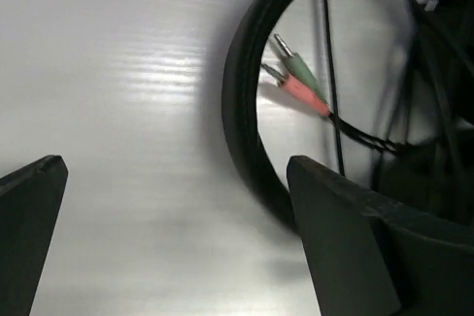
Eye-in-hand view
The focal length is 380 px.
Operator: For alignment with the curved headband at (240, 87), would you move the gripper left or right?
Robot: right
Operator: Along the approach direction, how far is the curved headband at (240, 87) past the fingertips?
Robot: approximately 3.7 centimeters
